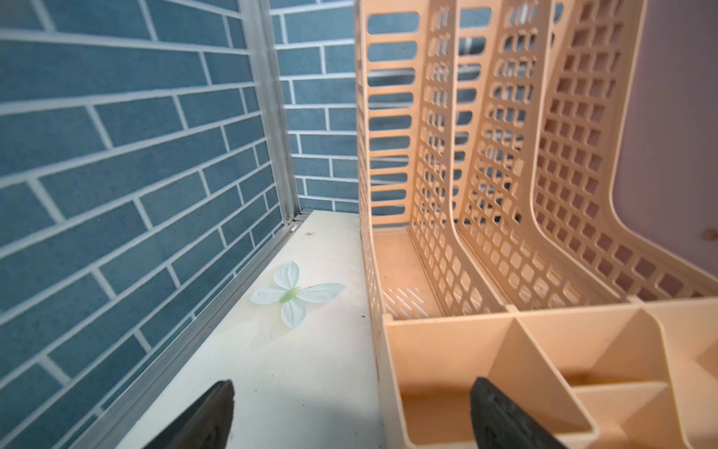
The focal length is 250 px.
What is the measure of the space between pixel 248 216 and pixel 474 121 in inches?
15.22

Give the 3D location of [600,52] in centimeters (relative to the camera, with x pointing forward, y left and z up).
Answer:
(25.4, -25.2, 17.6)

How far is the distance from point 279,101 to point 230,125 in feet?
0.38

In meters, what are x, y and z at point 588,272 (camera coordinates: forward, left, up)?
(0.191, -0.181, -0.025)

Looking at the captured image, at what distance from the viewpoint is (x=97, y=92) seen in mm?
239

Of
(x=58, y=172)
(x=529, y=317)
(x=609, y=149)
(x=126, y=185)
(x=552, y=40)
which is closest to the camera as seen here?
(x=529, y=317)

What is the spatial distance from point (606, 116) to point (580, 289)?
0.18 metres

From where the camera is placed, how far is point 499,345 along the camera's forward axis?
169 millimetres

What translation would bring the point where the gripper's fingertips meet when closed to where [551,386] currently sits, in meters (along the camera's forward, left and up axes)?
(0.033, -0.103, -0.021)

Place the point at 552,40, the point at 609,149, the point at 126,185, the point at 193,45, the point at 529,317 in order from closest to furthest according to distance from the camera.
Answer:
the point at 529,317 → the point at 609,149 → the point at 126,185 → the point at 552,40 → the point at 193,45

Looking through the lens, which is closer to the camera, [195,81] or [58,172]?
[58,172]

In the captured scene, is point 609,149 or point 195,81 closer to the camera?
point 609,149

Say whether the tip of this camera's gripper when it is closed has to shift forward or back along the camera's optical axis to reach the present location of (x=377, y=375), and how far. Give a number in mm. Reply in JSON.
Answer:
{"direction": "forward", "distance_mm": 135}

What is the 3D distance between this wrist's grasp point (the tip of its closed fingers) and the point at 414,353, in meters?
0.09

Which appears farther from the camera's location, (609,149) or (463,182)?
(463,182)

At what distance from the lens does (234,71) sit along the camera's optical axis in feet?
1.29

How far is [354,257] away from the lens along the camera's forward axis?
0.38 m

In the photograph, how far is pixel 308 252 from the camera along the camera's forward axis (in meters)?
0.40

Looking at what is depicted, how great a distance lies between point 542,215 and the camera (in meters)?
0.34

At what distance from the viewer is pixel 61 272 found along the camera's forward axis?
8.85 inches

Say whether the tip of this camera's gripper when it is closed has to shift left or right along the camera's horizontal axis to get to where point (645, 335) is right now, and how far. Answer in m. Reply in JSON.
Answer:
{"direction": "right", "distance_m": 0.181}

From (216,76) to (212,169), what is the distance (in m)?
0.12

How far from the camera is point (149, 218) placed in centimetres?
29.4

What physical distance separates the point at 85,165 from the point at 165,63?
145 millimetres

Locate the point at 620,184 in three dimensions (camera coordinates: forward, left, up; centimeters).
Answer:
(24.2, -26.0, 4.9)

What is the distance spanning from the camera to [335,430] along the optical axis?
19.6cm

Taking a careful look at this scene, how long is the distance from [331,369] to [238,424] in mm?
84
